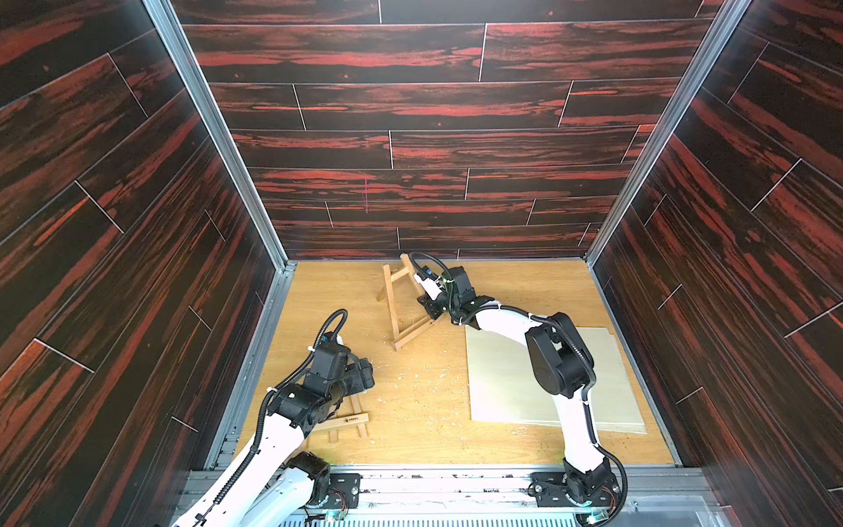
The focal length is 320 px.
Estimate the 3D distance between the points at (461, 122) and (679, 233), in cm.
62.8
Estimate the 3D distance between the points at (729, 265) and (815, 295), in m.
0.161
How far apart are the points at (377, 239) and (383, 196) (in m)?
0.179
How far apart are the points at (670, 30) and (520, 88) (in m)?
0.324
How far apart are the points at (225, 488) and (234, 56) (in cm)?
87.7
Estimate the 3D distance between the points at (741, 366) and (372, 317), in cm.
91.3
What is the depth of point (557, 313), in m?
0.610
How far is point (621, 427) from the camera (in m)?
0.841
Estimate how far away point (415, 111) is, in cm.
82.7
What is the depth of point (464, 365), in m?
0.948
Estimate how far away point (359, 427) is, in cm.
83.0
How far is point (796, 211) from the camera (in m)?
0.569
